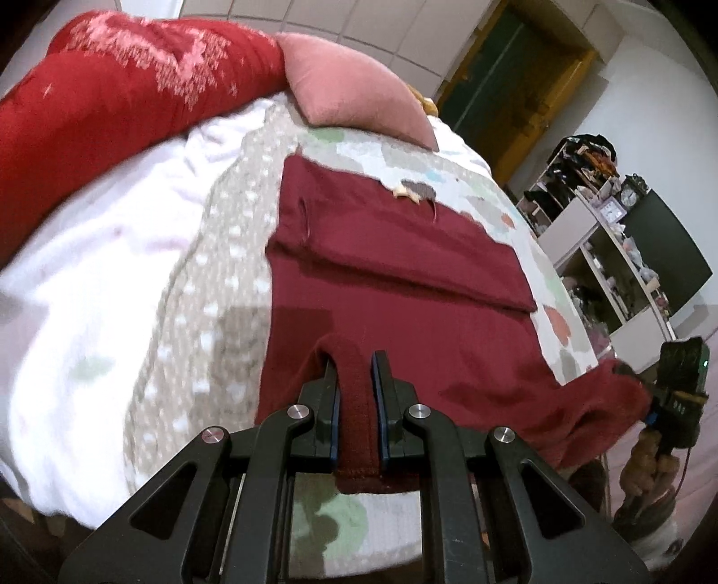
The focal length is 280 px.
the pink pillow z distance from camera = 451 millimeters
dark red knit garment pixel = [404, 288]
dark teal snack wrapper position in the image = not in view
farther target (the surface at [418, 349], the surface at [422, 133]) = the surface at [422, 133]
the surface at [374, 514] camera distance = 152 millimeters
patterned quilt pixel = [189, 324]
